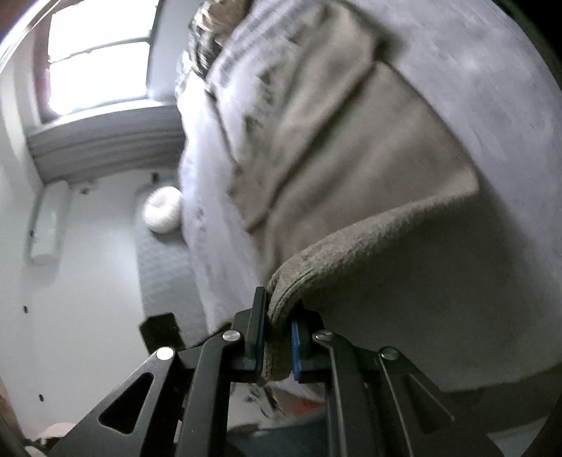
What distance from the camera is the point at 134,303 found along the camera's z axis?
1467mm

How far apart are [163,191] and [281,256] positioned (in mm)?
1592

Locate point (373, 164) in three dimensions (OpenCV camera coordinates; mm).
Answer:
(95, -72, 187)

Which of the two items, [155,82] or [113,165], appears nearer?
[155,82]

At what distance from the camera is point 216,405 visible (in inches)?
1.75

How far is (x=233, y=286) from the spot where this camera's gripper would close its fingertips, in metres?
0.58

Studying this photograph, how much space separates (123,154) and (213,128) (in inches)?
70.82

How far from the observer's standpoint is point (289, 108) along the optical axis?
311 millimetres

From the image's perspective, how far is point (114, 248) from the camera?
5.163ft

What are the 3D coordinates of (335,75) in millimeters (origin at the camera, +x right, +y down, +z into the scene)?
(75, -205, 206)

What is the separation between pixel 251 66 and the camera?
385mm

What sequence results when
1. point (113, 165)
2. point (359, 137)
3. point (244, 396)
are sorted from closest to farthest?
point (359, 137) < point (244, 396) < point (113, 165)

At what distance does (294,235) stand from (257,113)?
0.28 meters

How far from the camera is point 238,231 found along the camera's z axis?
0.56 metres

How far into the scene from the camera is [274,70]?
320mm

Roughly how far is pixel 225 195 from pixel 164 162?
79.13 inches

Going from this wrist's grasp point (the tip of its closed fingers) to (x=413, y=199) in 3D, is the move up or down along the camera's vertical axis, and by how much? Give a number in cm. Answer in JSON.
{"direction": "up", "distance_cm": 6.8}

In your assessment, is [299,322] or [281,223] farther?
[281,223]

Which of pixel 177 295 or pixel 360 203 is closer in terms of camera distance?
pixel 360 203

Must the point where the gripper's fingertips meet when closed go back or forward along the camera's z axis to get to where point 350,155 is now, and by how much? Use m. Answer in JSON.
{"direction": "forward", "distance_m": 0.085}

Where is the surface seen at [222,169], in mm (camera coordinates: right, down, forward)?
(-162, -208, 616)

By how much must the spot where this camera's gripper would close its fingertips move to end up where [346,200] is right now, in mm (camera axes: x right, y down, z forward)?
(78, -79, 102)

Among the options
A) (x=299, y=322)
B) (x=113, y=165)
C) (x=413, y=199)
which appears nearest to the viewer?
(x=299, y=322)

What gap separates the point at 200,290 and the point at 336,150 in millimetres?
1297

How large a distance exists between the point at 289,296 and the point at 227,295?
72.0cm

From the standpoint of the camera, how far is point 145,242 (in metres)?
1.52

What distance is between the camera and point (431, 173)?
0.13 m
